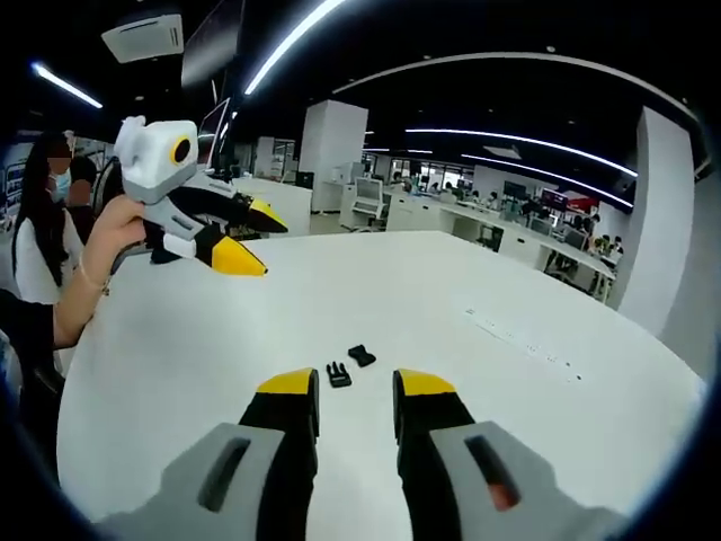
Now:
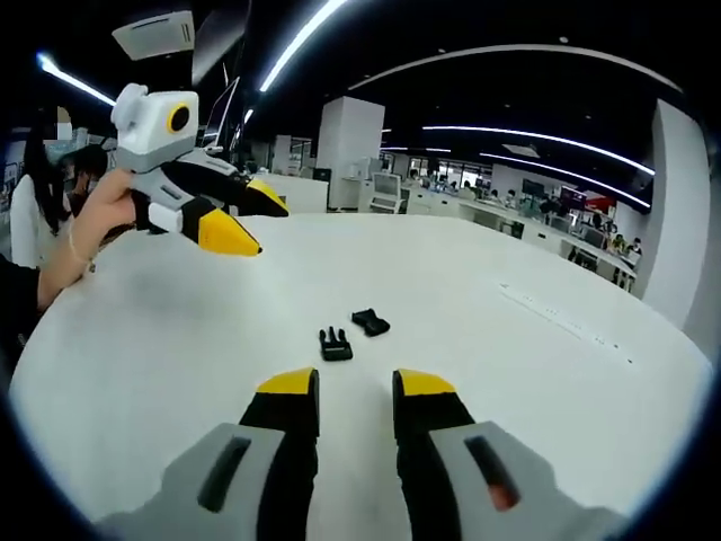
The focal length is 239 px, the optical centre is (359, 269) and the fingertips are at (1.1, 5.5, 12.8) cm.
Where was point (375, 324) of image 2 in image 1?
[365, 357]
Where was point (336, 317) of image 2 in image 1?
[333, 348]
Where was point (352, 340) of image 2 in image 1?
[350, 371]
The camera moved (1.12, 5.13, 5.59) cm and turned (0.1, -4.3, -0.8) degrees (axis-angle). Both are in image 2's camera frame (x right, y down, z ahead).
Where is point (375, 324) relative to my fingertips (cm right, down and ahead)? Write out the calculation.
Same point in image 1: (365, 357)
Lens distortion: too large to triangulate
Depth by eye ~ 18.5 cm
Right of the camera = (x - centre x) * depth / focal length = (375 - 359) * 18.5 / 239 = 1.2 cm
Down from the camera = (y - centre y) * depth / focal length = (324 - 269) * 18.5 / 239 = 4.3 cm
Offset = (right, down, depth) - fingertips = (1.2, 4.3, 18.5) - (1.1, 5.5, 12.8) = (0.1, -1.2, 5.7) cm
Between the fingers? no
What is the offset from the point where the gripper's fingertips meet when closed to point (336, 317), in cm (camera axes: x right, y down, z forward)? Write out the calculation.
Same point in image 1: (333, 348)
Lens distortion: too large to triangulate
Depth by eye ~ 19.8 cm
Right of the camera = (x - centre x) * depth / focal length = (336 - 359) * 19.8 / 239 = -1.9 cm
Down from the camera = (y - centre y) * depth / focal length = (317 - 269) * 19.8 / 239 = 4.0 cm
Offset = (right, down, depth) - fingertips = (-1.9, 4.0, 19.8) - (1.1, 5.5, 12.8) = (-3.0, -1.5, 7.0) cm
Between the fingers? no
